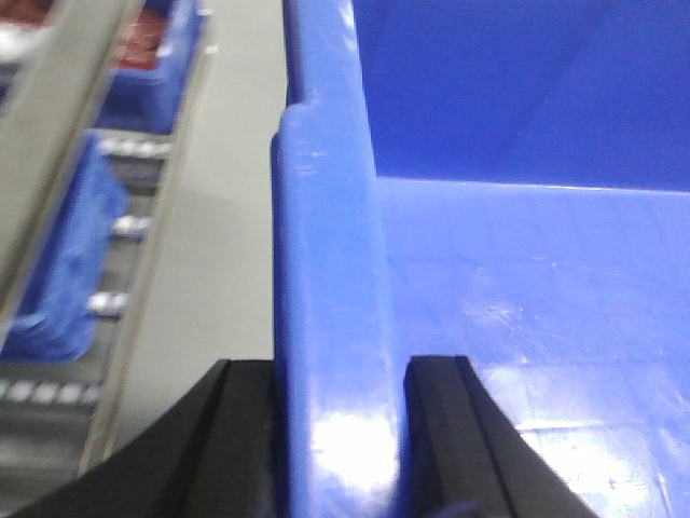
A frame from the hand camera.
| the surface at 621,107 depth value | 289 mm. |
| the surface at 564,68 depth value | 259 mm. |
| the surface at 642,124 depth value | 305 mm. |
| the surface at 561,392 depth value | 283 mm. |
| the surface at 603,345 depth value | 303 mm. |
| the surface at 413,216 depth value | 325 mm. |
